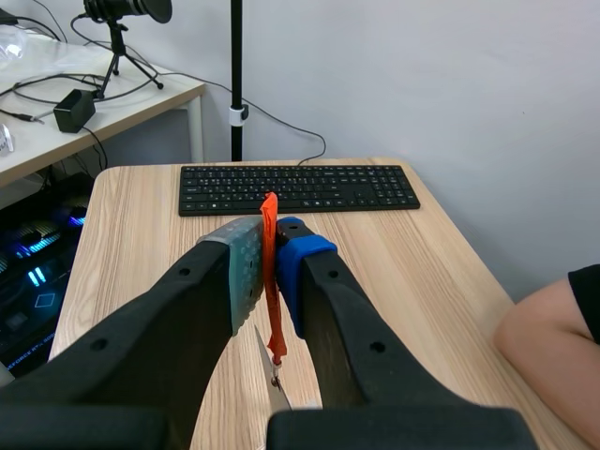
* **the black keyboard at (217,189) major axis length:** 41.1 cm.
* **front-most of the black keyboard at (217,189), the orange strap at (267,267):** The orange strap.
